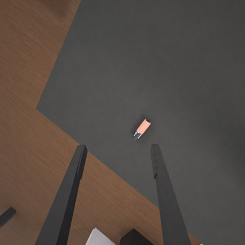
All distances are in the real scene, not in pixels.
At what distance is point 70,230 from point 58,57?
2232 mm

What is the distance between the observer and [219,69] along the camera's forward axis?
0.321m

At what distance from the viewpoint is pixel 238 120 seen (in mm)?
341

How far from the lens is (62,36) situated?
117.2 cm

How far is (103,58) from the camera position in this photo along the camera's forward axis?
0.398 meters

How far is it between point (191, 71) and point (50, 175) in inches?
73.77

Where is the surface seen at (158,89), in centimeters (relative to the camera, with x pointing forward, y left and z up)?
(37.8, -9.9, 9.1)

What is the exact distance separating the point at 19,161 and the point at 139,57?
2.063m

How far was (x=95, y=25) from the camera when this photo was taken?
378 millimetres

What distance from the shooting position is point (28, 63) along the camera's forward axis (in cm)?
134.7

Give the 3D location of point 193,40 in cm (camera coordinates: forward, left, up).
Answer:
(32.1, -17.0, 19.7)

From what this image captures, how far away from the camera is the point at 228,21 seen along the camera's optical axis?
29.1 cm

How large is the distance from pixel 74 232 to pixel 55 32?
7.569 ft

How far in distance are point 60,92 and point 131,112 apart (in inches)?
9.82

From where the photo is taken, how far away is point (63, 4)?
3.580ft

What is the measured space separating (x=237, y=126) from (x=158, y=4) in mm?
360

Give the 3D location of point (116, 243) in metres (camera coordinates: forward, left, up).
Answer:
(1.716, 0.064, -1.431)

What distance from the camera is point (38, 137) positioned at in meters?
1.592
